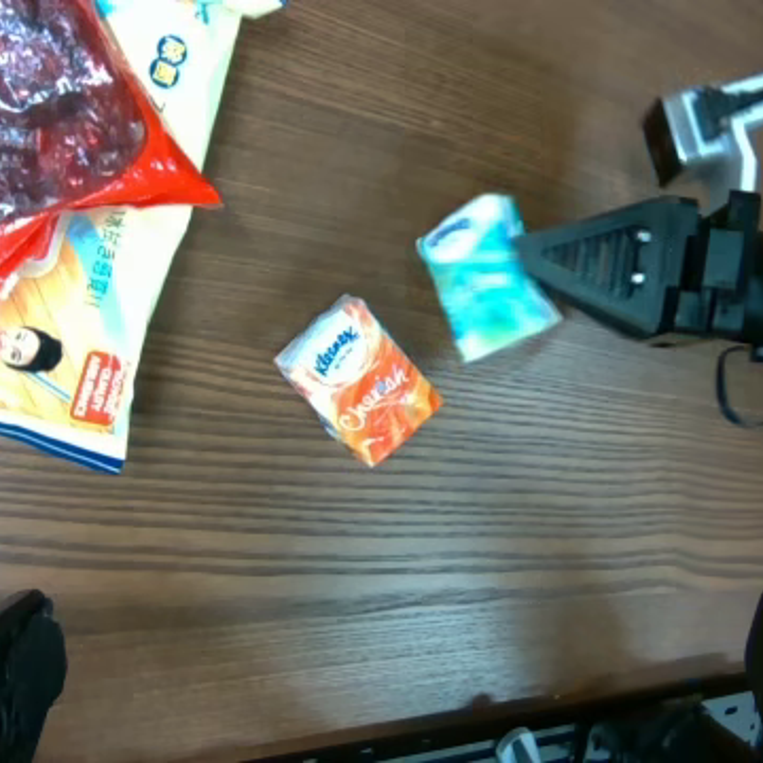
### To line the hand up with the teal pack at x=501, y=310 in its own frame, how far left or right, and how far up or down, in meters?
right 0.051, down 0.049

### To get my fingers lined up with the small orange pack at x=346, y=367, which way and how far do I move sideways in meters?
left 0.026

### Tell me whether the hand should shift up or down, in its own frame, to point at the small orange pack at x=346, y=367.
down

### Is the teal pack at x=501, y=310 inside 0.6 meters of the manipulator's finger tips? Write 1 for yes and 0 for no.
1

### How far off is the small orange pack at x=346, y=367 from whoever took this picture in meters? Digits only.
0.329

